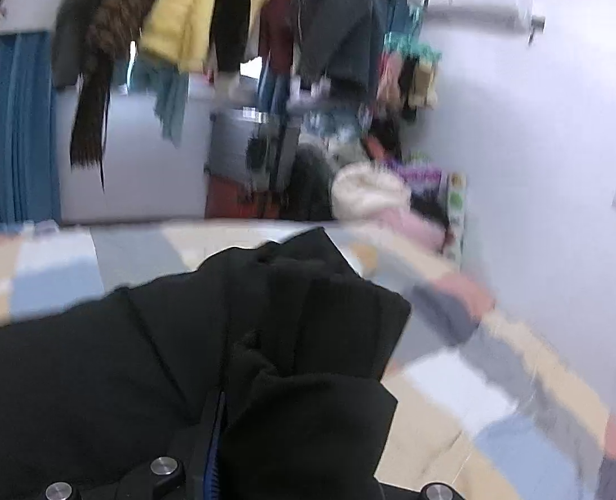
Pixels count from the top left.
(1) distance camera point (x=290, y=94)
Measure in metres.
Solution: roughly 2.085 m
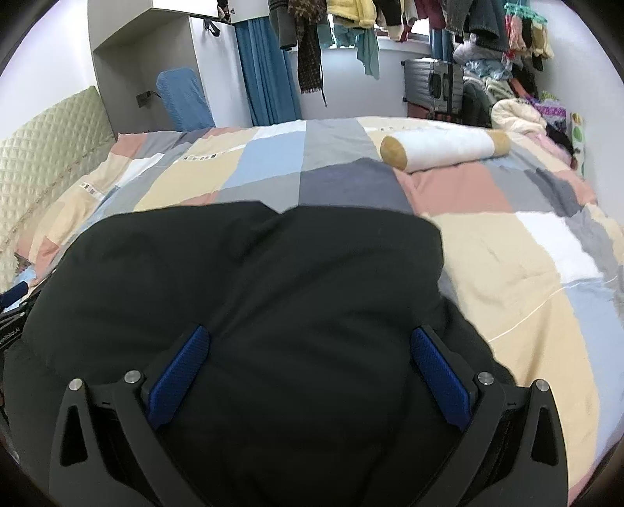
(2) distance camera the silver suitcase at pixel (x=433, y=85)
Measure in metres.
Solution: roughly 1.160 m
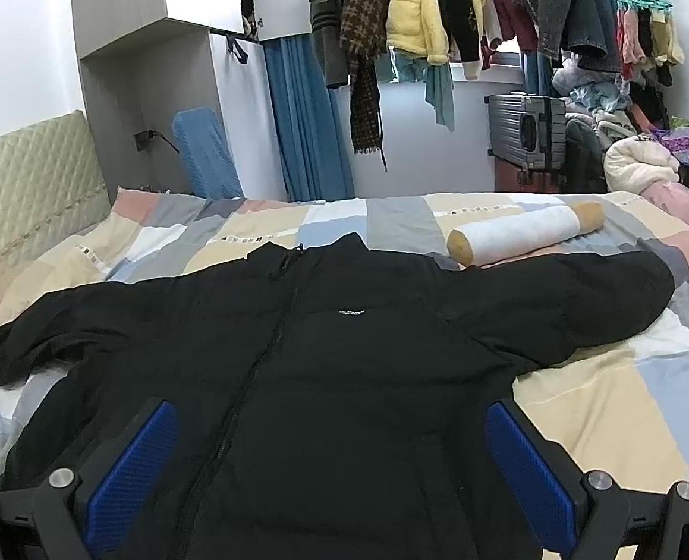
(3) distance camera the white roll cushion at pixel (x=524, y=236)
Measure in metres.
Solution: roughly 0.627 m
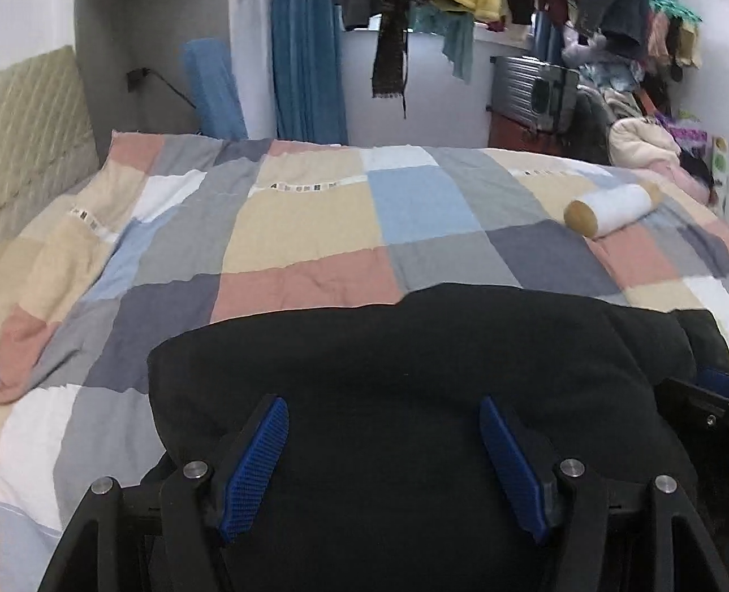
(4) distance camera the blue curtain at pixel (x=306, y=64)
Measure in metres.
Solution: roughly 1.677 m
